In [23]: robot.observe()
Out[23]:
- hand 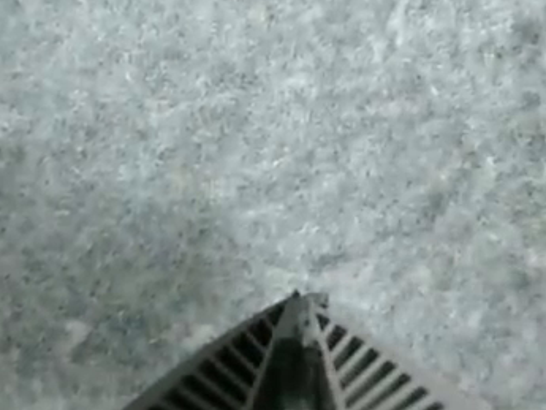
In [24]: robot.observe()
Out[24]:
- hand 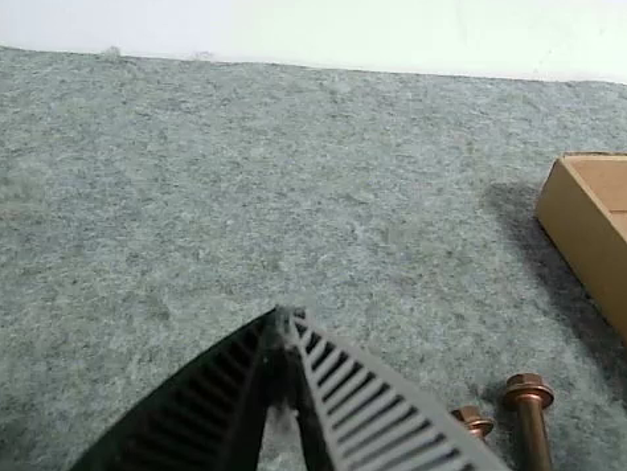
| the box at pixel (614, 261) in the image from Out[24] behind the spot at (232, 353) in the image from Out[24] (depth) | 16.8 centimeters |
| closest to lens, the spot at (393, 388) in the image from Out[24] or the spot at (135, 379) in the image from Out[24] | the spot at (393, 388) in the image from Out[24] |
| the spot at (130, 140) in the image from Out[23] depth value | 18.0 centimeters |
